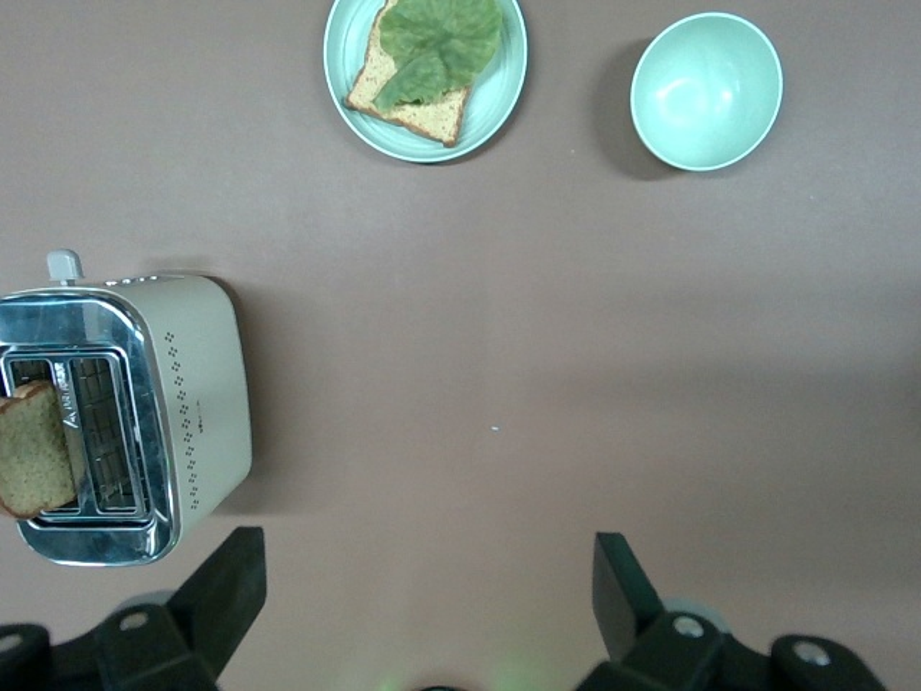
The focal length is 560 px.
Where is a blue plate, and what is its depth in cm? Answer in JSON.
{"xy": [497, 89], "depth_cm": 55.3}
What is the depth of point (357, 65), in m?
0.551
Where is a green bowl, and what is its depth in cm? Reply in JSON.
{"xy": [708, 79], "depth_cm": 53.7}
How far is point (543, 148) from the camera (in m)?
0.572
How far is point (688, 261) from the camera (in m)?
0.587
